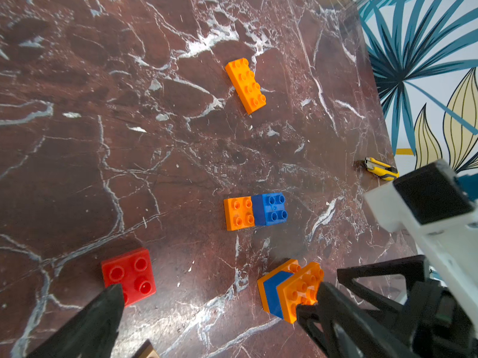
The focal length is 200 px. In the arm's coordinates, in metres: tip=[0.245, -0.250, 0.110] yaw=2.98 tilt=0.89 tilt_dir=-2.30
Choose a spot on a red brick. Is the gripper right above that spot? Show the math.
Red brick: pixel (128, 279)
Going straight down, the gripper lands at: (155, 265)
Offset right in the image ≈ -0.025 m
Offset up in the image ≈ -0.004 m
Image right, in the arm's axes = (cos(yaw), sin(yaw)) = (cos(2.98), sin(2.98)) = (-0.987, 0.161)
Image up, in the arm's axes = (-sin(yaw), cos(yaw)) = (-0.161, -0.987)
Move = offset right × image right + offset up × image up = -0.025 × (-0.987, 0.161) + (-0.004) × (-0.161, -0.987) = (0.025, 0.000) m
Target = tip + move = (0.245, -0.250) + (0.025, 0.000) = (0.270, -0.250) m
Distance to move = √(0.025² + 0.000²) = 0.025 m
Lined up (within 0.02 m)? 0.025 ≥ 0.02, so no
